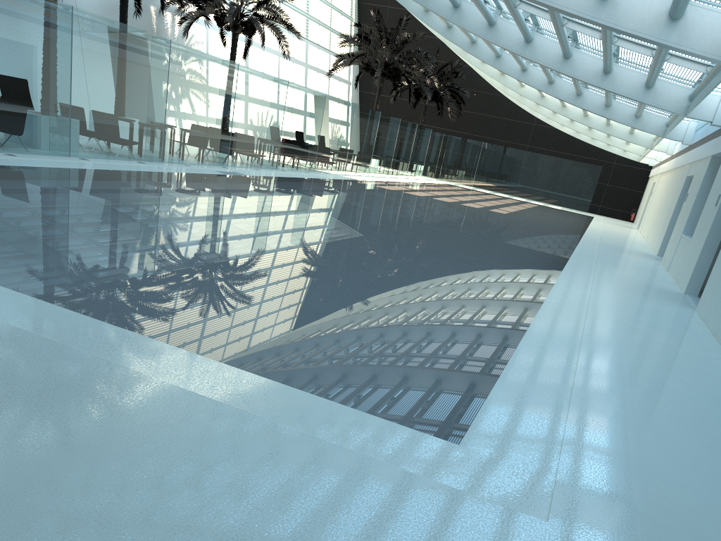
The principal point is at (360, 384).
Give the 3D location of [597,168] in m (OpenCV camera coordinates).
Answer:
(13.58, -12.38, 35.18)

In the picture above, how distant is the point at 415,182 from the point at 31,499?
3036 cm

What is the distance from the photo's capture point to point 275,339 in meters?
4.67

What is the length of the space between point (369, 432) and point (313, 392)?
57cm

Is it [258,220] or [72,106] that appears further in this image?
[72,106]

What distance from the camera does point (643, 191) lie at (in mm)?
35788

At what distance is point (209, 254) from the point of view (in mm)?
6877

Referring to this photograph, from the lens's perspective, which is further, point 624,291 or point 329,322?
point 624,291

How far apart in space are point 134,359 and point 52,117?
1024 centimetres

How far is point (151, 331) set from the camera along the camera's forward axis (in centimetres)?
431

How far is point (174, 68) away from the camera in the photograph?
14.2 meters

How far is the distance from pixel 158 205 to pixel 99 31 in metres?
5.37

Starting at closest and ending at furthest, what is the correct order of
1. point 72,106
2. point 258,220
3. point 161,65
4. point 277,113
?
point 258,220
point 72,106
point 161,65
point 277,113

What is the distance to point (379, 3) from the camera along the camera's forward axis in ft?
125

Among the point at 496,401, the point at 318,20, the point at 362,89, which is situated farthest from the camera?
the point at 362,89

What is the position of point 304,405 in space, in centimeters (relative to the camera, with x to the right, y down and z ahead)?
(-33, 12, 364)

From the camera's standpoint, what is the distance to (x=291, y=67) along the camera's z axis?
31.5 metres

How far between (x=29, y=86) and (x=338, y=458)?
11319mm

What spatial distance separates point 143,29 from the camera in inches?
853

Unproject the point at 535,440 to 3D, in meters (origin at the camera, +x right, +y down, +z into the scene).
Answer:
(1.09, 0.35, 3.81)

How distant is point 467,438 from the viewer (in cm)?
369

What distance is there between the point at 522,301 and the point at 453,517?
570cm

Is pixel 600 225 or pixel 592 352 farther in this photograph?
pixel 600 225
